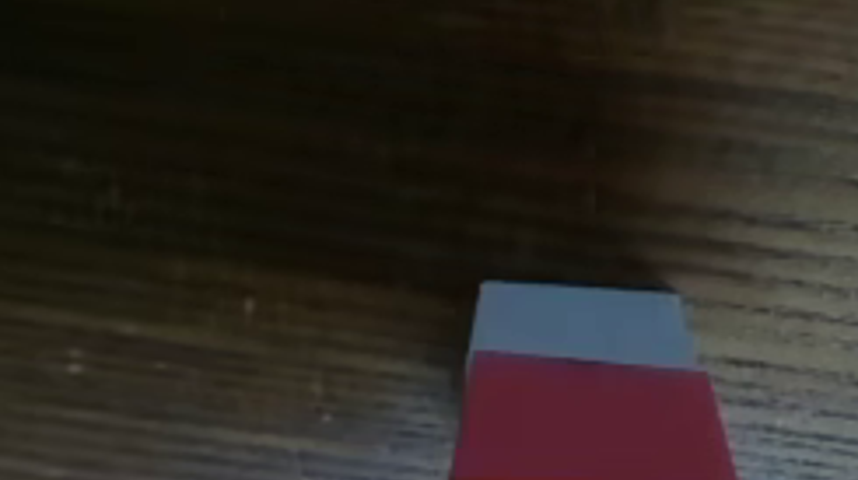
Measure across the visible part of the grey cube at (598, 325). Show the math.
True size: about 2.6 cm
Opposite edges: (475, 323), (688, 327)
Apparent size = sqrt((688 - 475)^2 + (327 - 323)^2) = 213 px
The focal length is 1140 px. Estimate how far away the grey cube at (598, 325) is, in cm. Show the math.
Depth = focal length * true size / apparent size = 1140 * 2.6 / 213 = 13.9 cm
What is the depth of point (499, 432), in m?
0.107
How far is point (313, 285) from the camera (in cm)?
14.7
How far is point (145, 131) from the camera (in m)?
0.141
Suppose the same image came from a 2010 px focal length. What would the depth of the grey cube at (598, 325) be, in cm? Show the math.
Depth = focal length * true size / apparent size = 2010 * 2.6 / 213 = 24.5 cm
